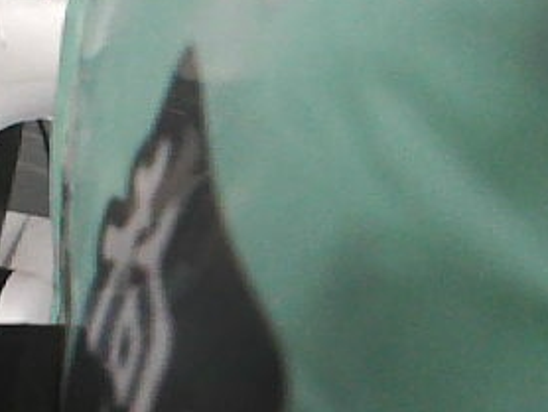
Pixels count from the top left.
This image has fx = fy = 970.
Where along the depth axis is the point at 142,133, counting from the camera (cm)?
It's roughly 8.9 cm from the lens.

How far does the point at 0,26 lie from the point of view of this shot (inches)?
I'd estimate 19.1 in.

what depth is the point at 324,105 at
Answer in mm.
It's about 66 mm away.

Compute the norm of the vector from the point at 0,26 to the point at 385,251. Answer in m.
approx 0.458 m

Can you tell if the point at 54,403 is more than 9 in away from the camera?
No.

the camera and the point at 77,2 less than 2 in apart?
No.

